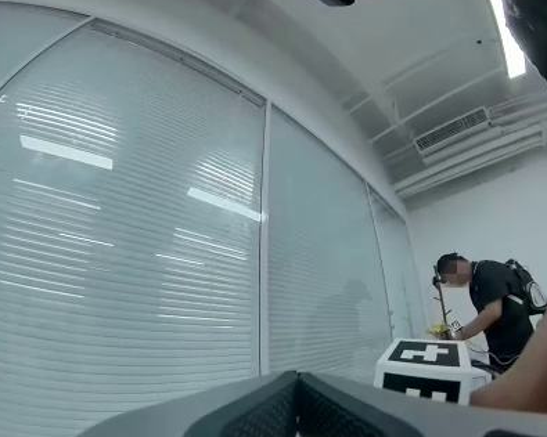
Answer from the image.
depth of the point at (366, 336)
Give it in mm.
Answer: Approx. 1025 mm
Next: the point at (360, 191) or the point at (413, 241), which is closer to the camera?
Answer: The point at (360, 191)
I need to know which is nearer the camera, the point at (316, 284) or the point at (122, 315).
Answer: The point at (122, 315)
Find the depth of the point at (189, 390). Give it in mm.
Answer: Approx. 438 mm
Is the point at (193, 379) more distant from the camera than 980 mm?
Answer: No
distance from the point at (189, 390) to the point at (193, 379) in mm?
Answer: Approx. 34 mm
Taking depth into account, what's the distance between the point at (366, 336) and the point at (316, 284) in mm?
Answer: Approx. 520 mm
